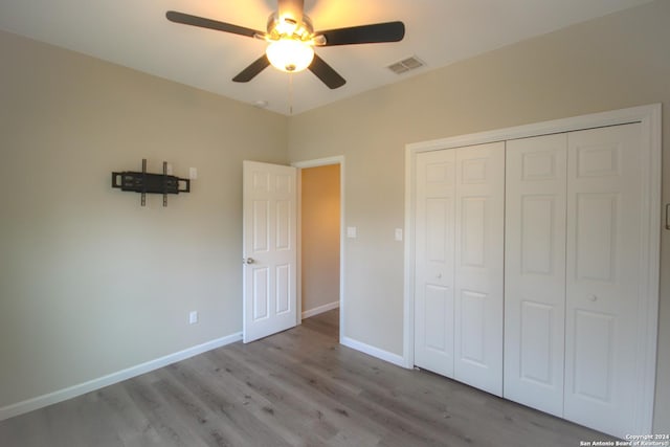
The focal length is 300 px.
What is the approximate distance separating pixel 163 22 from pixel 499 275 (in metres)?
3.08

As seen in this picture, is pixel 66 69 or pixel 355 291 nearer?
pixel 66 69

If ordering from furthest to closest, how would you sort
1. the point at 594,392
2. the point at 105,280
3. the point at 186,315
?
the point at 186,315
the point at 105,280
the point at 594,392

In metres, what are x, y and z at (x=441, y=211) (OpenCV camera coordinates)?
(0.95, -0.10, 2.70)

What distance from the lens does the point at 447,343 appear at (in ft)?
8.86

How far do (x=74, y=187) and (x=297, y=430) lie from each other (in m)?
2.54

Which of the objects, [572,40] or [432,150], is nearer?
[572,40]

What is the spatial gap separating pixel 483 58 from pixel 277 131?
8.01ft

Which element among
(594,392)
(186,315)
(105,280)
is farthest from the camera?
(186,315)

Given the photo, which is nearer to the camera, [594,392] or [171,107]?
[594,392]

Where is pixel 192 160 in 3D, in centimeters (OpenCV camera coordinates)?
(-148, -65, 313)

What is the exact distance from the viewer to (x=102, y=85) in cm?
256

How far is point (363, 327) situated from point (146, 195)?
2.52 meters

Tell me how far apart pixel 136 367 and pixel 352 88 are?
3.38m

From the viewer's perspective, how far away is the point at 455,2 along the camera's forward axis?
1859mm

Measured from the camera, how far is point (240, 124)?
352 cm

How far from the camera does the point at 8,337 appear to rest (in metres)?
2.21

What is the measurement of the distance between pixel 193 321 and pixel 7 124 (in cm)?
218

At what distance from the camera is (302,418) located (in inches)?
86.6

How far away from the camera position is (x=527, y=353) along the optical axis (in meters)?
2.30

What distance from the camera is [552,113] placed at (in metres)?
2.14

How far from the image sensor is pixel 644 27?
72.5 inches

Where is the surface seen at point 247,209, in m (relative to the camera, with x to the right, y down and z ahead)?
(-0.99, -0.15, 3.43)
